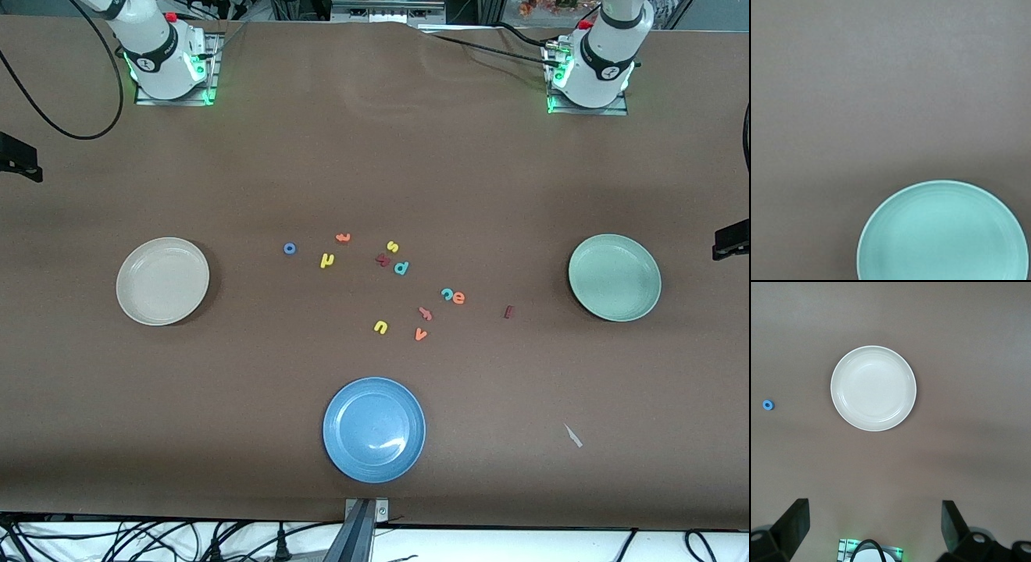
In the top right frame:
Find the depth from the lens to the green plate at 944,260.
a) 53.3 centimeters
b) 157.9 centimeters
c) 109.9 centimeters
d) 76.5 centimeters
a) 53.3 centimeters

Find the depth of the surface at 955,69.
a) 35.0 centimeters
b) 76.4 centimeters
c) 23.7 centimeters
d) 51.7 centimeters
d) 51.7 centimeters

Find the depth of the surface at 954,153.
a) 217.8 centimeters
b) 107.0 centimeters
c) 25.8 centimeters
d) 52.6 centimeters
d) 52.6 centimeters

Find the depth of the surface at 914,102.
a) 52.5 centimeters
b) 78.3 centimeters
a) 52.5 centimeters

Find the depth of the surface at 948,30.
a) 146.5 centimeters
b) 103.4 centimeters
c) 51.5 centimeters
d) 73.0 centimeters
c) 51.5 centimeters

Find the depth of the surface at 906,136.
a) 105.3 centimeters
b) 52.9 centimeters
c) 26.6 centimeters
b) 52.9 centimeters

